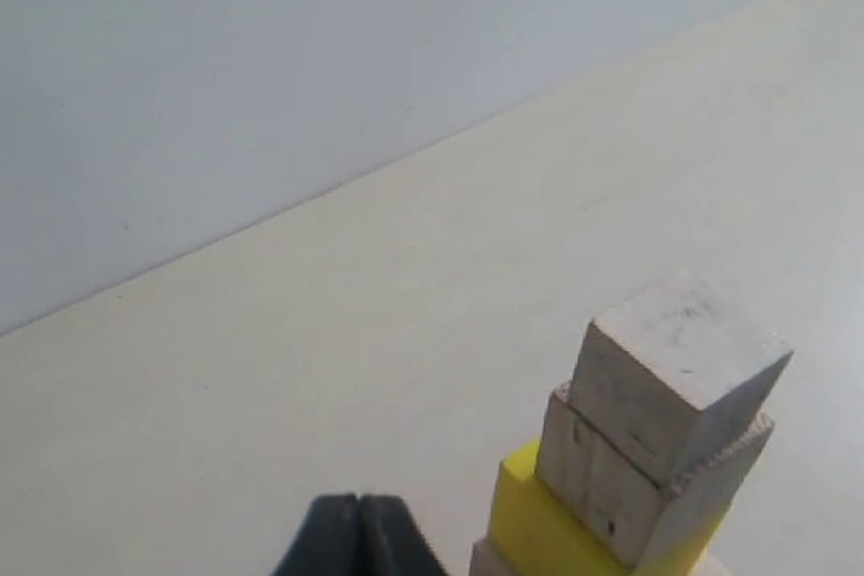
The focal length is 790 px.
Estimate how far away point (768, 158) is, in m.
0.66
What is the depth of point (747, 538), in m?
0.43
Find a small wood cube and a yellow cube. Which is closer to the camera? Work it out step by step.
Small wood cube: pixel (676, 370), depth ≈ 21.7 cm
Yellow cube: pixel (570, 568), depth ≈ 29.3 cm
Depths: 21.7 < 29.3
Closer: small wood cube
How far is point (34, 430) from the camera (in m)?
0.50
